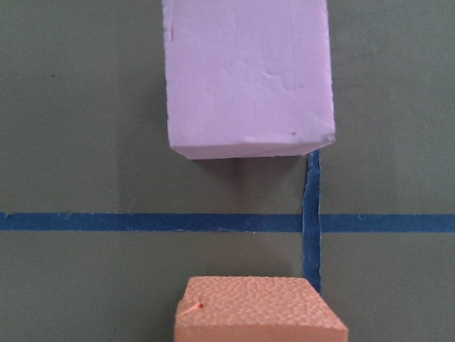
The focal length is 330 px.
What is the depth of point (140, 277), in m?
0.179
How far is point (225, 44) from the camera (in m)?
0.125
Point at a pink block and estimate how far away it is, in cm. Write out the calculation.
Location: (249, 76)
Edges: (166, 80), (330, 74)
Size in the image = √((330 − 166)² + (80 − 74)²) = 164 px
Actual size ≈ 6.2 cm
Distance from the camera = focal length × actual size / size in the image = 330 × 6.2 / 164 = 12.5 cm
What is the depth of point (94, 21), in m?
0.186
